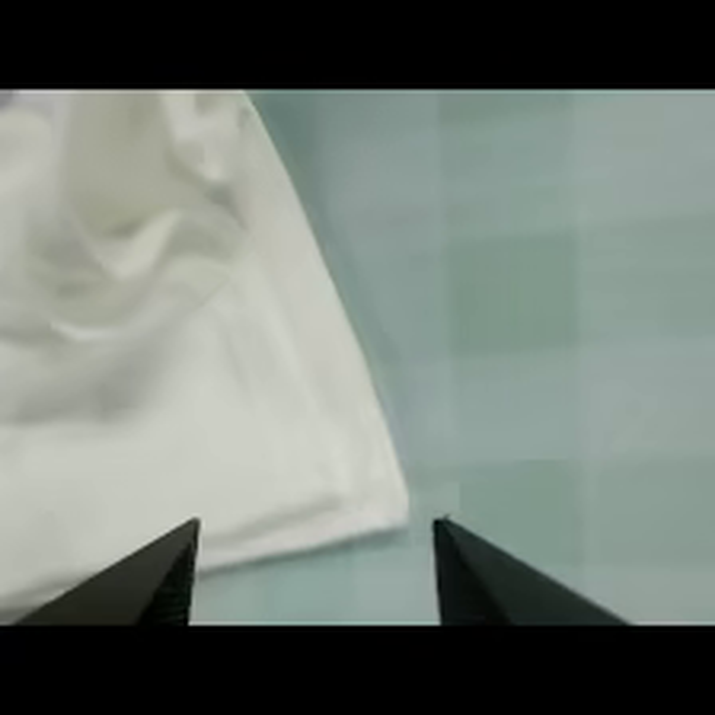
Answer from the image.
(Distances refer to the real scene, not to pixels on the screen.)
the point at (684, 391) to the point at (100, 432) straight line - 20.9 centimeters
the point at (378, 505) ↔ the point at (330, 474) distance - 2.1 centimeters
closer: the point at (311, 410) or the point at (684, 391) - the point at (684, 391)
the point at (199, 576) distance from viewpoint - 28.8 centimeters
